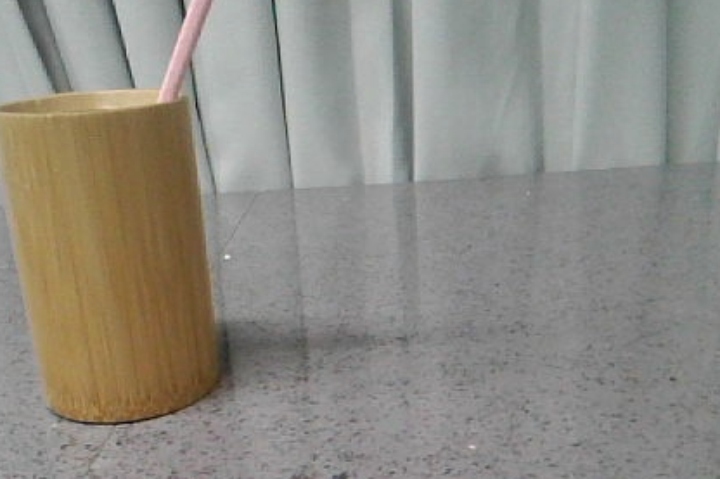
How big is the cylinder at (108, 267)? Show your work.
True size ≈ 14.9 cm
Edge pixels: (86, 94), (128, 421)
Apparent size = √((128 - 86)² + (421 - 94)²) = 330 px
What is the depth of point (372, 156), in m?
0.752
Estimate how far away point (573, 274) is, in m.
0.498
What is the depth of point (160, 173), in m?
0.338
